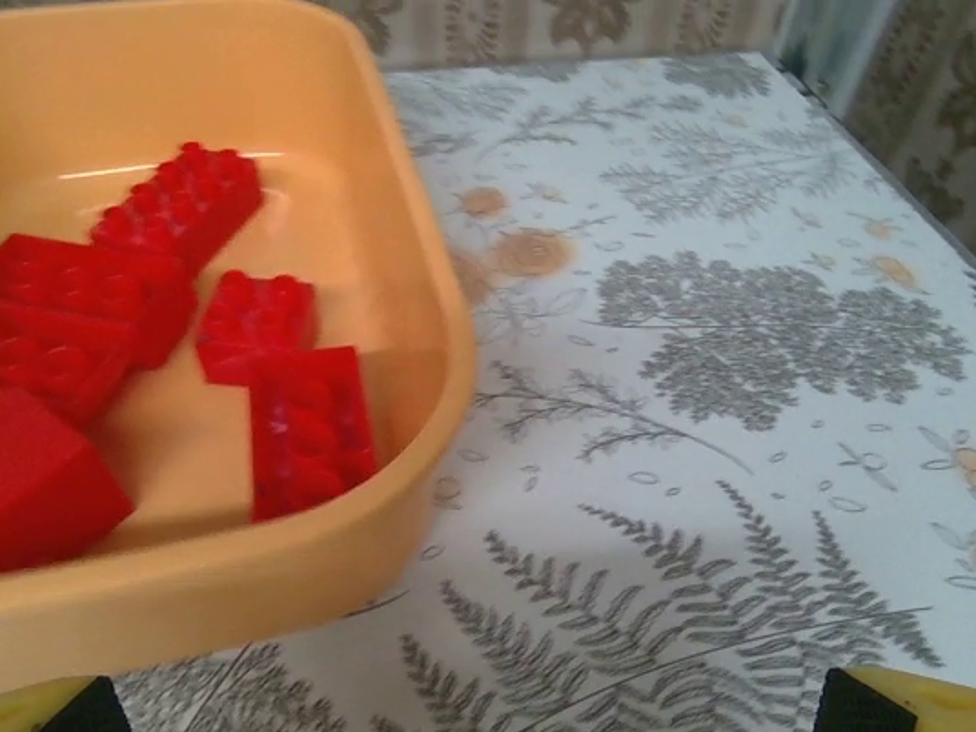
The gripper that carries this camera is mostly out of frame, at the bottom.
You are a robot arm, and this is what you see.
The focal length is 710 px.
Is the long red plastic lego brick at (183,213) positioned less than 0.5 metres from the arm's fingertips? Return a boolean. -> True
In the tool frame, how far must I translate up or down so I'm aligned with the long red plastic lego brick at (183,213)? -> Up by 0.038 metres
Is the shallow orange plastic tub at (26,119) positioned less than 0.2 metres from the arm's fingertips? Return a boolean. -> False
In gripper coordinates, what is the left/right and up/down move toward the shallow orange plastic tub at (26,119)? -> Left by 0.163 metres, then up by 0.068 metres
